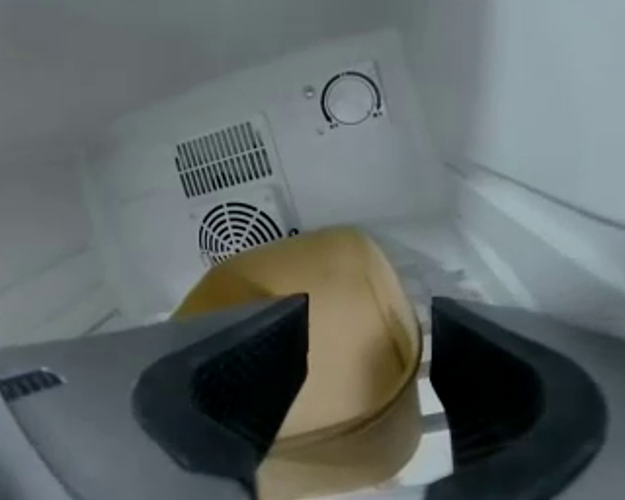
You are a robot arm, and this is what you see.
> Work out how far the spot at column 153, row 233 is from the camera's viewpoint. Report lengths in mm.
294 millimetres
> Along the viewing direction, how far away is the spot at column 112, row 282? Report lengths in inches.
12.4 inches
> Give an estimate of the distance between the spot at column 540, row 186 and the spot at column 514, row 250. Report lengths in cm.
4.5 centimetres
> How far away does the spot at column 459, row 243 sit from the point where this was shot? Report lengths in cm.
21.9 centimetres
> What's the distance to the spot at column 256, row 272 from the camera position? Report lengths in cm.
16.7 centimetres
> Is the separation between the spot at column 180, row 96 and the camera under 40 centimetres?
yes
